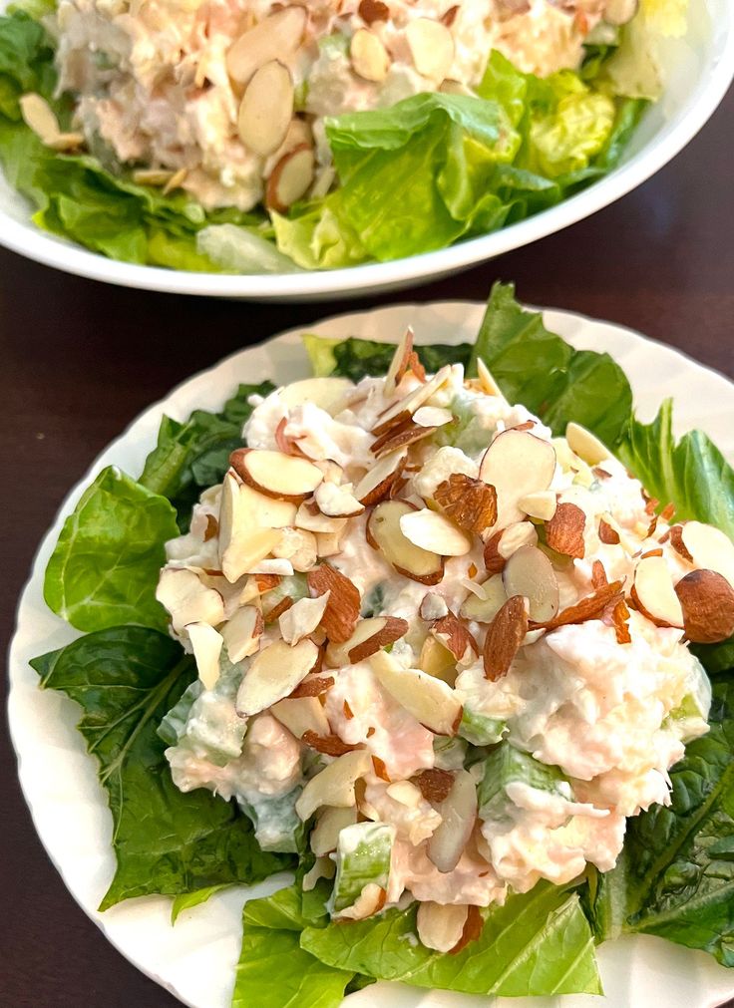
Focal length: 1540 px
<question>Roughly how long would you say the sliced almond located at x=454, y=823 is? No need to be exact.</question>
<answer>2 centimetres</answer>
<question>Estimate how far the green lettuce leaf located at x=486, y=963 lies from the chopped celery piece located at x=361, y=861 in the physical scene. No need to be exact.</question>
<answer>3 centimetres</answer>
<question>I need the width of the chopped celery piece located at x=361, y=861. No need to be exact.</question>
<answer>1 centimetre</answer>
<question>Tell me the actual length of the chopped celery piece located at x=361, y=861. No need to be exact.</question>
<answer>2 centimetres</answer>
